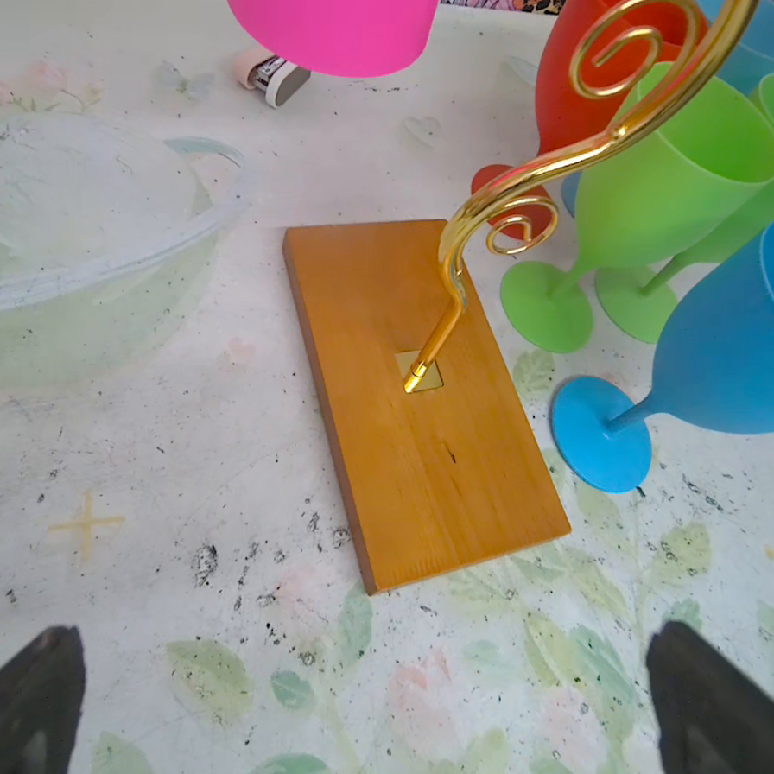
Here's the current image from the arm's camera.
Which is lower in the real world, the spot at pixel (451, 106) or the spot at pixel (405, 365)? the spot at pixel (451, 106)
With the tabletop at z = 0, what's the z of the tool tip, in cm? roughly 21 cm
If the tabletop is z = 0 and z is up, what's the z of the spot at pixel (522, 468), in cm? roughly 2 cm
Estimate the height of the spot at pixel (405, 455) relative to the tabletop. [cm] roughly 2 cm
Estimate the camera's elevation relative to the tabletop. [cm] roughly 31 cm
